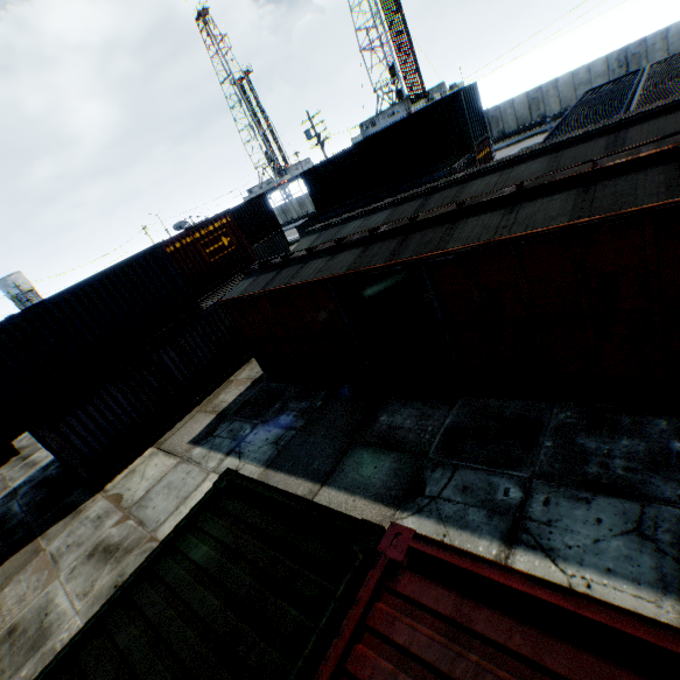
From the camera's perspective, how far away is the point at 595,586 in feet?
15.6

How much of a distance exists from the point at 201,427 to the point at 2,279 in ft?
227

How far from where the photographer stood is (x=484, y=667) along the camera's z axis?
2.25m

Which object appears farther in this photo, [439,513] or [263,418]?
[263,418]

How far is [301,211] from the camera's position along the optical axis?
59039 millimetres

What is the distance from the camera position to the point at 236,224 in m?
19.5

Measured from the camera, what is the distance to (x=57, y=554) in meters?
10.2

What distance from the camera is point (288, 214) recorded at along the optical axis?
6081 centimetres

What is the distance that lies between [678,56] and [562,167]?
18.0m

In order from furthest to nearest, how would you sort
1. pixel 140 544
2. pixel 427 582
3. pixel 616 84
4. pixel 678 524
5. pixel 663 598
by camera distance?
pixel 616 84, pixel 140 544, pixel 678 524, pixel 663 598, pixel 427 582

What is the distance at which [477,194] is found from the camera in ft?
31.8

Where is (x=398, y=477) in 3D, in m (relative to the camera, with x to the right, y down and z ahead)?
(1.17, 2.80, 7.56)

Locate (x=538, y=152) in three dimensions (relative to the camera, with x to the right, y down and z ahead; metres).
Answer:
(5.05, -4.79, 9.76)

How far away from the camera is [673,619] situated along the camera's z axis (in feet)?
13.8

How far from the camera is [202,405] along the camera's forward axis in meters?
14.8

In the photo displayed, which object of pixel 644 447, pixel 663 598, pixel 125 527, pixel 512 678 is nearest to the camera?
pixel 512 678

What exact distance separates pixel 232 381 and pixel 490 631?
14.2 m

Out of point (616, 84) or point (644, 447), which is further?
point (616, 84)

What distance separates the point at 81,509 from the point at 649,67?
31.6 metres

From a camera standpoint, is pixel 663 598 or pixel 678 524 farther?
pixel 678 524

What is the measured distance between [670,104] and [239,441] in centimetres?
1306

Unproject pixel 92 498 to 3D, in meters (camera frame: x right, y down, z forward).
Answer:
(-8.22, 5.27, 12.10)

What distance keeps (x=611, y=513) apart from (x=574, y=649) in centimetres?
417
